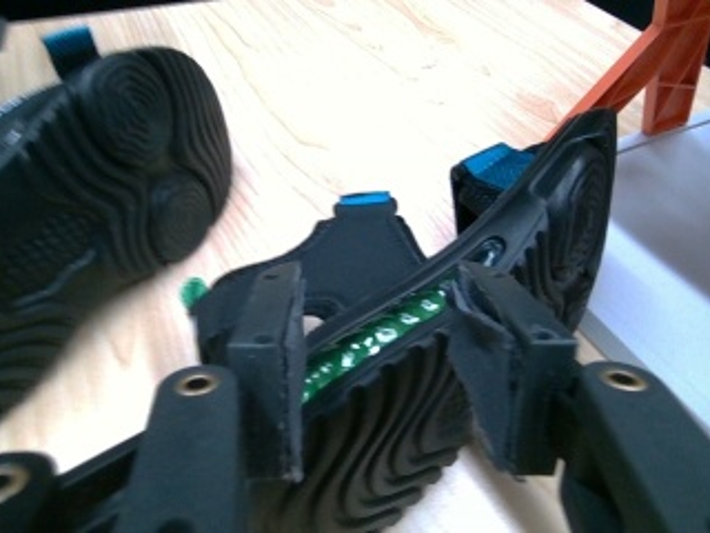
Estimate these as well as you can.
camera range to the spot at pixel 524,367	7.1 cm
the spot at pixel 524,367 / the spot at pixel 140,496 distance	5.2 cm
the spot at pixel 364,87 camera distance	33.6 cm
